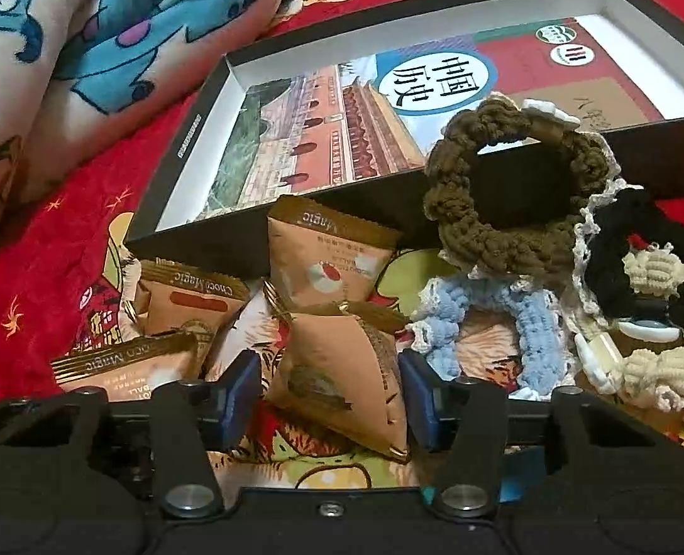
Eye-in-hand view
What is the direct line distance between pixel (659, 37) and pixel (652, 220) (mm)? A rough figure will do. Digits only.

178

What is the direct line distance between pixel (158, 206) and pixel (124, 225) (mm)? A rough figure will do. Digits only.

65

What is the direct line distance between pixel (337, 439) and pixel (532, 61) (mm)? A rough figure will do. Digits only.

251

